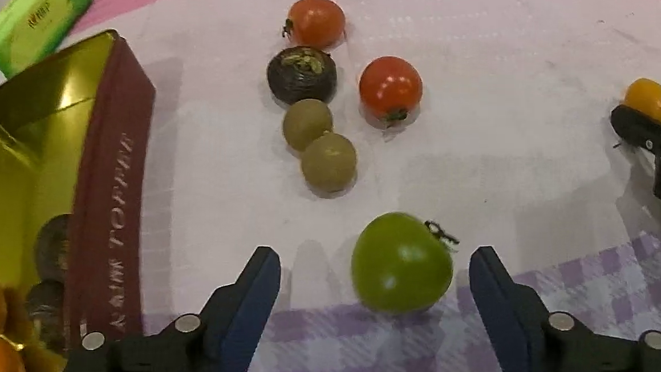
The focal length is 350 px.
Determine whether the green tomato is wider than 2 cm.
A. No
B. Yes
B.
